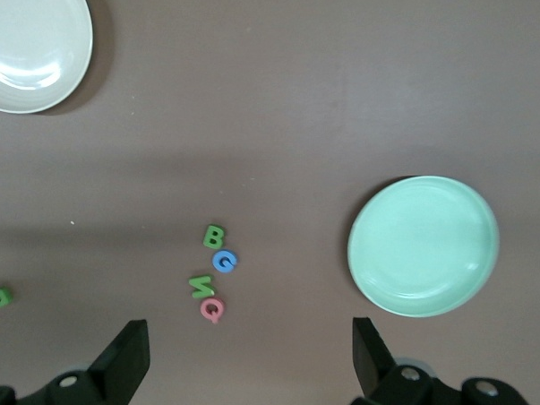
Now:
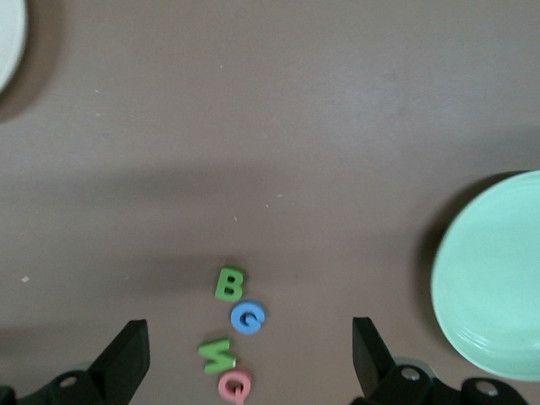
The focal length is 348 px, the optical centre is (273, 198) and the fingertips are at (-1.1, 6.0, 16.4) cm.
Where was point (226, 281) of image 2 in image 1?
[211, 235]
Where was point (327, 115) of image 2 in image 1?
[289, 126]
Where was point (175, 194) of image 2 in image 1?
[181, 173]
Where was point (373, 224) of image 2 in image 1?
[315, 203]
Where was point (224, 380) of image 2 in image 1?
[205, 303]
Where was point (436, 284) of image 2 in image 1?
[351, 246]
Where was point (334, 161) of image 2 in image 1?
[291, 158]
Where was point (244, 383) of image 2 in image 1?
[219, 307]
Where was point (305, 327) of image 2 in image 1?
[264, 271]
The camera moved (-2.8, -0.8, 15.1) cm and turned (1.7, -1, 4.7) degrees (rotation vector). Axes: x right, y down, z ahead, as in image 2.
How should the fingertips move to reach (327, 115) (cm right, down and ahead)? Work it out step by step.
Match in image 1: (289, 126)
Lens distortion: small
With the camera's turn undone = (289, 126) rotated by (-1.7, 1, -4.7) degrees = (289, 135)
Shift in x = 289 - 327 = -38 px
Pixels from centre = 289 - 273 = 16 px
Depth = (focal length × move right - pixels from centre × move ahead) / shift = (348 × (-2.8) - 16 × 15.1) / (-38) = (-974.4 - 241.6) / (-38) = -1216 / (-38) = 32.0 cm
Right of the camera = (x - centre x) × depth / focal length = (327 - 273) × 32.0 / 348 = 5.0 cm
Down from the camera = (y - centre y) × depth / focal length = (115 - 198) × 32.0 / 348 = -7.6 cm
Offset = (right, down, depth) - fingertips = (5.0, -7.6, 32.0) - (-1.1, 6.0, 16.4) = (6.1, -13.6, 15.6) cm
Between the fingers? no
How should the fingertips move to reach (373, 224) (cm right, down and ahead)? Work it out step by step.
Match in image 1: (315, 203)
Lens distortion: small
With the camera's turn undone = (315, 203) rotated by (-1.7, 1, -4.7) degrees = (322, 210)
Shift in x = 322 - 373 = -51 px
Pixels from centre = 322 - 273 = 49 px
Depth = (focal length × move right - pixels from centre × move ahead) / shift = (348 × (-2.8) - 49 × 15.1) / (-51) = (-974.4 - 739.9) / (-51) = -1714.3 / (-51) = 33.6 cm
Right of the camera = (x - centre x) × depth / focal length = (373 - 273) × 33.6 / 348 = 9.7 cm
Down from the camera = (y - centre y) × depth / focal length = (224 - 198) × 33.6 / 348 = 2.5 cm
Offset = (right, down, depth) - fingertips = (9.7, 2.5, 33.6) - (-1.1, 6.0, 16.4) = (10.8, -3.5, 17.2) cm
Between the fingers? no
